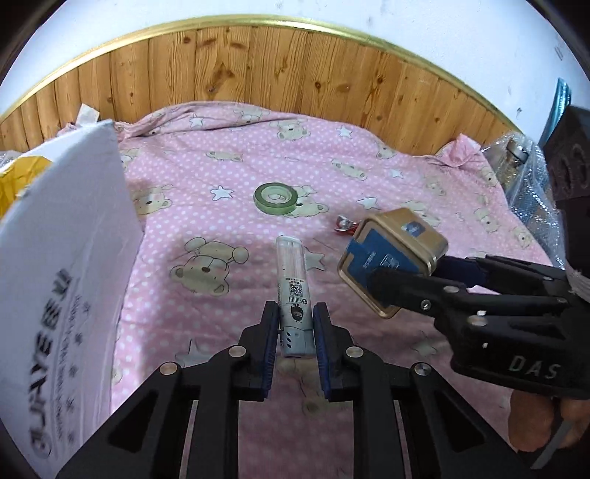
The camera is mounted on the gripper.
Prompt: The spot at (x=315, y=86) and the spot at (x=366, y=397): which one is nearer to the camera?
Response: the spot at (x=366, y=397)

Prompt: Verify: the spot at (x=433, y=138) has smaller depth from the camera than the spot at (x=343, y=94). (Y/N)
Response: N

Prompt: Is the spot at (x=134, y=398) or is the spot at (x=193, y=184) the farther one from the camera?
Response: the spot at (x=193, y=184)

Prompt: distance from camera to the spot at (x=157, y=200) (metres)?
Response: approx. 0.227 m

